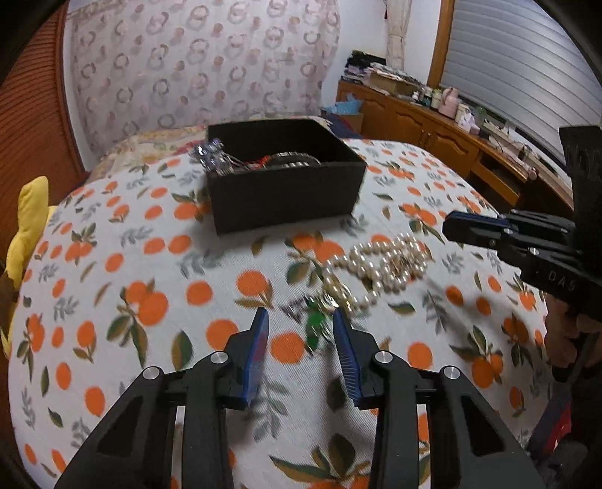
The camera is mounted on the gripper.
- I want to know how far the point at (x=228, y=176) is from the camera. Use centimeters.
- Estimated at 14.4 cm.
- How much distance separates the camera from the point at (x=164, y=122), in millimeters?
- The depth is 1465 mm.
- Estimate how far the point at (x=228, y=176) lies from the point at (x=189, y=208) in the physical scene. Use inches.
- Approximately 3.3 in.
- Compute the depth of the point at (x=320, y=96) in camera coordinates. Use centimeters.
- Maybe 181.3 cm.
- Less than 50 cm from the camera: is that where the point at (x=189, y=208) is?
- yes
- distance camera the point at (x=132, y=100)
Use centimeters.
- It's roughly 116.9 cm from the lens.
